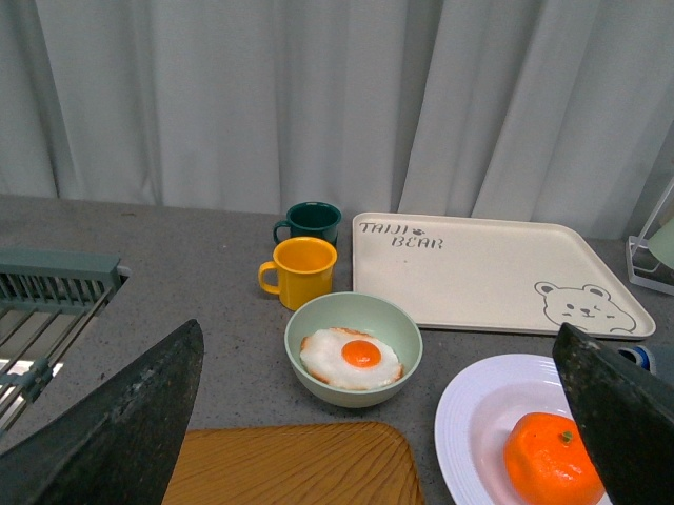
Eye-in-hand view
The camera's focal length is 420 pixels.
**In the end effector's frame, what displacement reaches the plate at pixel 501,388? No need to be exact. Tell me briefly.**
I'd say 15 centimetres to the right, 25 centimetres down and 21 centimetres forward.

**distance gripper fingertips→the orange? No need to be exact. Tell me briefly.**
29 centimetres from the fingertips.

